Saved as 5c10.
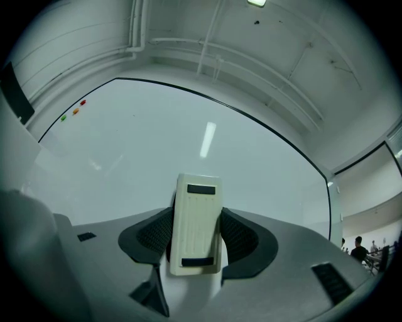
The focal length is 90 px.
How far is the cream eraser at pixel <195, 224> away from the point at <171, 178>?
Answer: The 3D distance between the cream eraser at pixel <195, 224> and the point at <171, 178> comes to 2.9 inches.
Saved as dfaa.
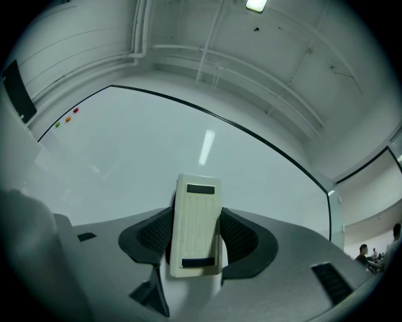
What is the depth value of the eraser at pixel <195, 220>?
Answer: The photo places the eraser at pixel <195, 220> at a depth of 3.3 inches.
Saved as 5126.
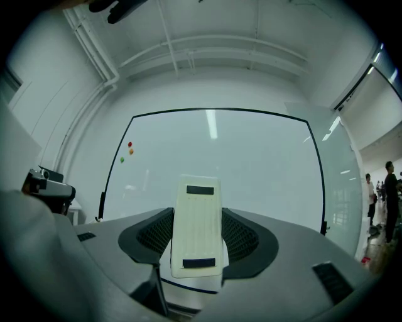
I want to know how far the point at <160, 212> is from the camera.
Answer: Relative to the camera, the point at <160, 212> sits at a depth of 3.1 inches.
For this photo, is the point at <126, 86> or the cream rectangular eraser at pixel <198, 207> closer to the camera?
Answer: The point at <126, 86> and the cream rectangular eraser at pixel <198, 207> differ in depth, and the closer of them is the cream rectangular eraser at pixel <198, 207>.
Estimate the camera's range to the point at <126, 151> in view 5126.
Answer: In camera coordinates, the point at <126, 151> in view 5126 has a depth of 19.2 inches.
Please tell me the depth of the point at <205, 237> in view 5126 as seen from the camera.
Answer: The distance from the camera to the point at <205, 237> in view 5126 is 3.0 inches.
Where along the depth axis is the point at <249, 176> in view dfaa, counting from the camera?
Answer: The distance from the camera to the point at <249, 176> in view dfaa is 6.4 inches.
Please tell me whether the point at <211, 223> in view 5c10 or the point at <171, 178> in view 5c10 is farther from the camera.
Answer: When the point at <211, 223> in view 5c10 and the point at <171, 178> in view 5c10 are compared by camera distance, the farther is the point at <171, 178> in view 5c10.
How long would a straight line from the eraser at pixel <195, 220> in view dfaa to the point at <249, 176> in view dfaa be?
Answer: Taking depth into account, the eraser at pixel <195, 220> in view dfaa and the point at <249, 176> in view dfaa are 5.0 inches apart.
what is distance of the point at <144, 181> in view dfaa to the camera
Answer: The camera sees the point at <144, 181> in view dfaa at a depth of 5.0 inches.
